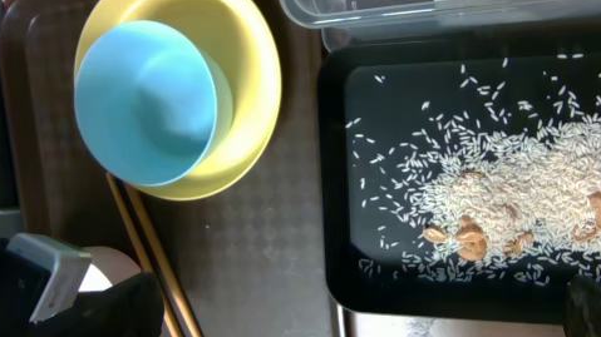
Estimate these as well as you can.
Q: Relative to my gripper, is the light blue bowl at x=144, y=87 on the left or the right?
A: left
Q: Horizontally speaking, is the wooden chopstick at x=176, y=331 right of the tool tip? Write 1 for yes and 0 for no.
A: 0
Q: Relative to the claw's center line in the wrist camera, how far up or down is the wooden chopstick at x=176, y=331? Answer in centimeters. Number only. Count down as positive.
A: 22.1
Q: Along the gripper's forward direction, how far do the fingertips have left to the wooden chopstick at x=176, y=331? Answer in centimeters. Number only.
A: 19.5
